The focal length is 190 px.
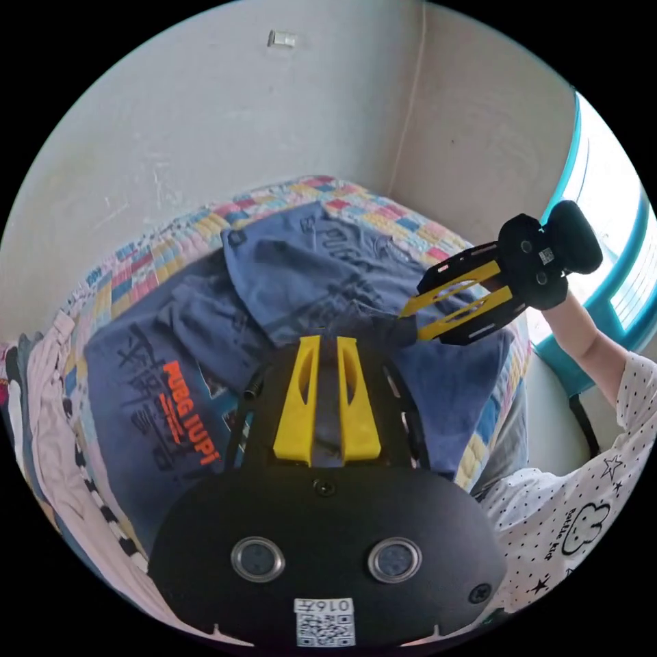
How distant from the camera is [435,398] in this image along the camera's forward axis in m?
0.19

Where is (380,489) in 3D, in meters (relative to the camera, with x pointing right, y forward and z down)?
(0.014, 0.044, 0.045)

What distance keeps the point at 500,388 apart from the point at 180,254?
0.64 m

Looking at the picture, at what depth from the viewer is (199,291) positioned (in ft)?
0.81

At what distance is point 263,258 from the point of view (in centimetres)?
28.7

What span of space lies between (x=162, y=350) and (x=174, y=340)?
0.072ft

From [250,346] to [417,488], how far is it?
0.21 metres

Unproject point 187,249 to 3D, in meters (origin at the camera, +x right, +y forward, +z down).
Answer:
(-0.319, 0.329, -0.188)

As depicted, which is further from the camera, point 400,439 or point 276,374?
point 276,374

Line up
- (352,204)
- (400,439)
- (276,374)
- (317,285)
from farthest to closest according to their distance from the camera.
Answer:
(352,204) > (317,285) > (276,374) > (400,439)

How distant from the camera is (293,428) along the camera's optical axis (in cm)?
6.8

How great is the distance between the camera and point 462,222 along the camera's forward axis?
2.869 feet

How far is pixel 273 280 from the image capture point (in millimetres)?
265

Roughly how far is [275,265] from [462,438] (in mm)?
341

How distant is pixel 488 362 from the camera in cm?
20.1

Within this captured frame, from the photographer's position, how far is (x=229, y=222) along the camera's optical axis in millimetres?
385

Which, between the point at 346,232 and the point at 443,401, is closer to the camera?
the point at 443,401

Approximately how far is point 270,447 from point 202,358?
0.630 feet

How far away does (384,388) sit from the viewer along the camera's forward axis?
84 mm

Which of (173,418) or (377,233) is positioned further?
(377,233)

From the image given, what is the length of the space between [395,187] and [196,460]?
59.27 inches

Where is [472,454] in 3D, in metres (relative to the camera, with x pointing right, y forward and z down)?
(0.170, 0.167, 0.144)

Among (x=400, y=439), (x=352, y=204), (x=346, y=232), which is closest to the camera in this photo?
(x=400, y=439)
